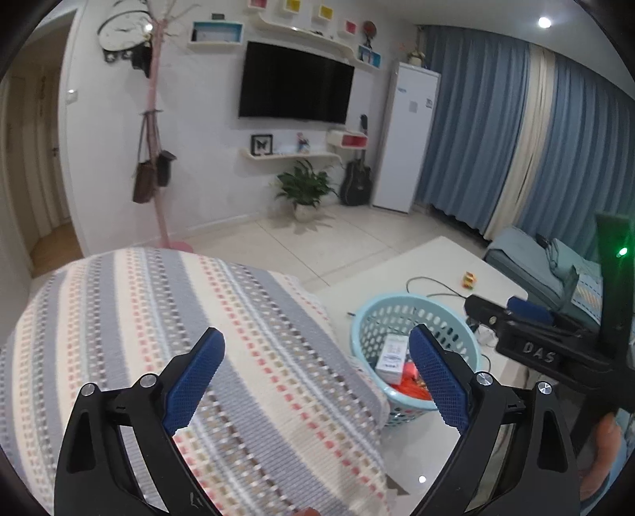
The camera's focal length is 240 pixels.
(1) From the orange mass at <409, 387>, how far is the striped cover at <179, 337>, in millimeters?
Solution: 425 mm
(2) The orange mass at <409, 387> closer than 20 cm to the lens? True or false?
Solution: False
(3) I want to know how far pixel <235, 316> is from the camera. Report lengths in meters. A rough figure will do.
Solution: 0.29 m
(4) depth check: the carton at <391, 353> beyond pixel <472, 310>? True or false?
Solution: True
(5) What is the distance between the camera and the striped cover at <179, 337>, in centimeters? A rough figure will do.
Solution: 25 cm
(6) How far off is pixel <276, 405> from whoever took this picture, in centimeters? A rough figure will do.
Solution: 21 cm
